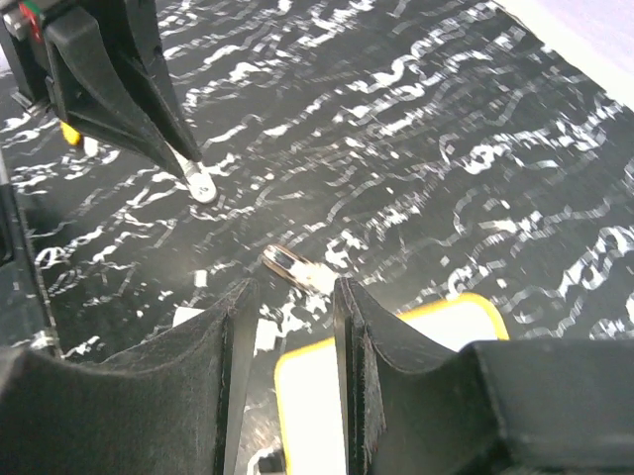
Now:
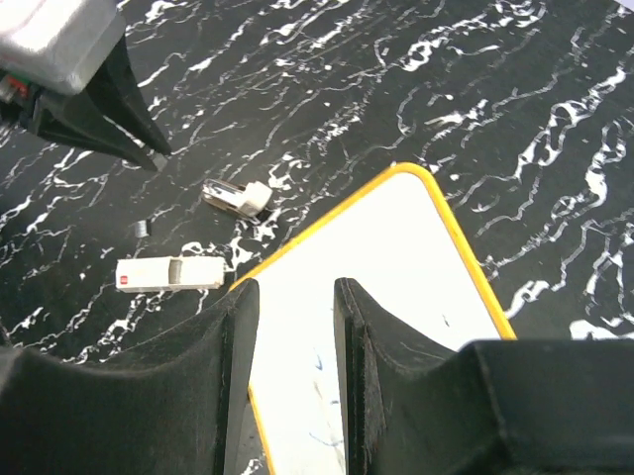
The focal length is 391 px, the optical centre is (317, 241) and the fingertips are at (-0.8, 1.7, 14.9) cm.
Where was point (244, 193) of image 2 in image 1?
[301, 263]
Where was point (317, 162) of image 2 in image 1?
[374, 245]
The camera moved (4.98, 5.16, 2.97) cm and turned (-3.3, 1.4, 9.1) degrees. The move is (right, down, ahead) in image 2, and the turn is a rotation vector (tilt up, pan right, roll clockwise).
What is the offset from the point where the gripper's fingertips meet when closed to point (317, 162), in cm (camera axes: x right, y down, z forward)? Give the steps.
Same point in image 1: (374, 245)
Lens distortion: small
Without the rotation = (374, 245) rotated by (3.3, -1.4, -9.1) degrees = (363, 214)
Parallax in y = 214 - 162 = 52 px
Pixels from centre = 214 - 241 = -27 px
Depth = (focal length · move down - pixels from centre · move ahead) / parallax = (391 · 5.16 - (-27) · 2.97) / 52 = (2017.56 - (-80.19)) / 52 = 2097.75 / 52 = 40.3 cm
Right of the camera = (x - centre x) · depth / focal length = (317 - 317) · 40.3 / 391 = 0.0 cm
Down from the camera = (y - centre y) · depth / focal length = (162 - 241) · 40.3 / 391 = -8.1 cm
From the fingertips = (right, down, depth) - fingertips = (0.0, -8.1, 40.3) - (-0.8, 1.7, 14.9) = (0.8, -9.8, 25.4) cm
If I closed now, would that point be between the fingertips? no
